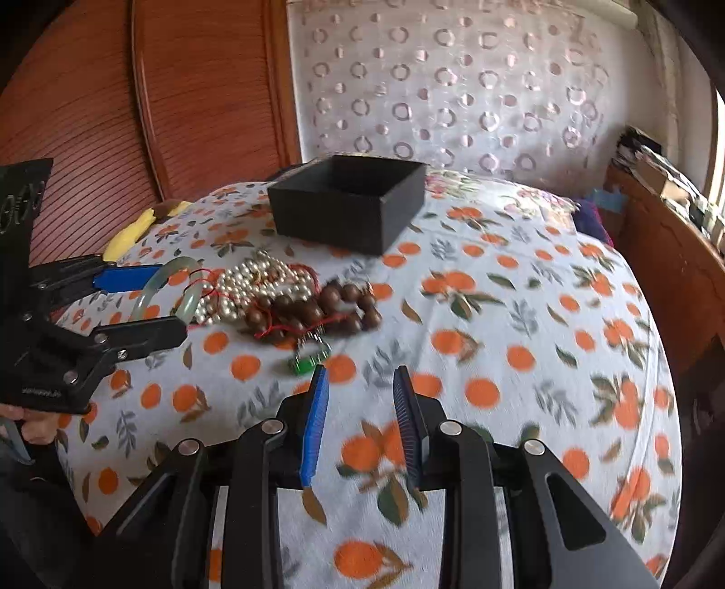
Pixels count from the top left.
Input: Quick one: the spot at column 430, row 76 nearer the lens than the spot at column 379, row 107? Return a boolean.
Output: True
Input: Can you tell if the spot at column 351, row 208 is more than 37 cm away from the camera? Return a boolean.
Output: False
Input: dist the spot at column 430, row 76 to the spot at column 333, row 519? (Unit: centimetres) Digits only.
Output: 219.9
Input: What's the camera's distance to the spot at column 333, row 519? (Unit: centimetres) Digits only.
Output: 10.2
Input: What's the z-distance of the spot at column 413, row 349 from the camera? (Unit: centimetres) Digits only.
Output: 17.3
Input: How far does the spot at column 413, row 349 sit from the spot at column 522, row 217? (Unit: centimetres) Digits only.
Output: 25.6
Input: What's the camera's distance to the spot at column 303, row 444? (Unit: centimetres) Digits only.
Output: 7.3
